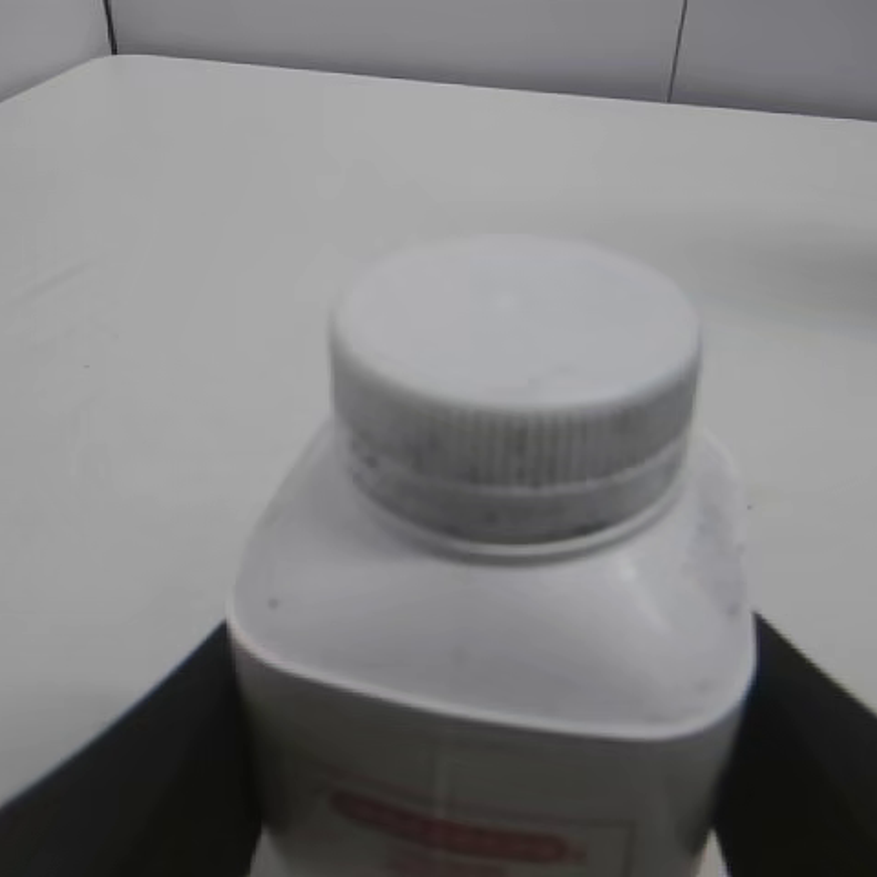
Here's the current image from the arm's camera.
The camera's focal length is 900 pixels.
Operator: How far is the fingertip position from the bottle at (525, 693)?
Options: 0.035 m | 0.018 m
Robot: 0.035 m
